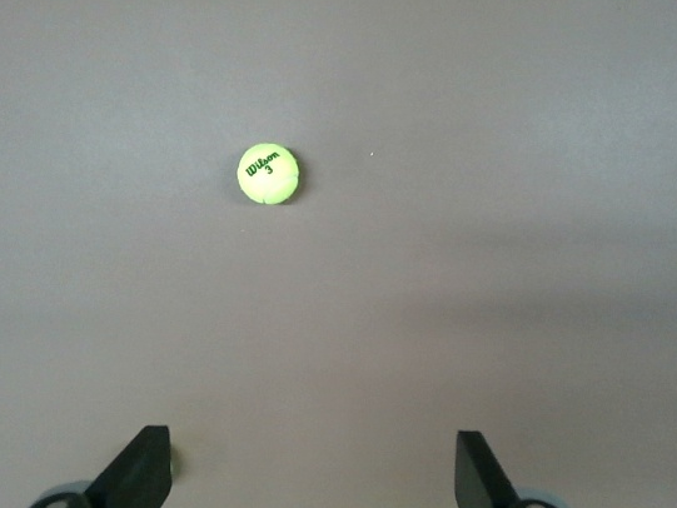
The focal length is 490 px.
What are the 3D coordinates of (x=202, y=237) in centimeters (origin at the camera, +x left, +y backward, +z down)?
(17.0, -60.9, -2.0)

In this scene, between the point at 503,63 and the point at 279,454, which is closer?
the point at 503,63

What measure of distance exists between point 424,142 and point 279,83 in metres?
0.185

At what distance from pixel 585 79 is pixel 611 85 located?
0.105 ft

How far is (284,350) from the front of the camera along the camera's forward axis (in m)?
0.626

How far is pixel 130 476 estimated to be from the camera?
12.3 cm

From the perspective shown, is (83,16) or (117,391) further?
(117,391)

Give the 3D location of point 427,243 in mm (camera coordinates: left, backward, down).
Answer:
(-110, -600, -13)

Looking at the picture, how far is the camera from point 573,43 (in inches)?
22.12

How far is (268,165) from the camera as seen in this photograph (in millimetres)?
537

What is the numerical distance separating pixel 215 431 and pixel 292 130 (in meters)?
0.406

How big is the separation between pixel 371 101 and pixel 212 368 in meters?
0.392

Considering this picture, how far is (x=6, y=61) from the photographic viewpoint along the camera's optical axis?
587 mm

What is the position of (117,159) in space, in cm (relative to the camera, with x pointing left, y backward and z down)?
(27.1, -59.9, -11.5)

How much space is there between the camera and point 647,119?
22.48 inches

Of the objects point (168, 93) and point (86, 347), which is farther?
point (86, 347)

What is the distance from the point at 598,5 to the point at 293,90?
36.1cm

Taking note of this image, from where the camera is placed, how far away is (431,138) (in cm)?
58.3

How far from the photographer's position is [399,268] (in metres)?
0.606

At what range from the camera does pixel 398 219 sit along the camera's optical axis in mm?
597

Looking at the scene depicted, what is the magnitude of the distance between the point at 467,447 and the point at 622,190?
0.556 m
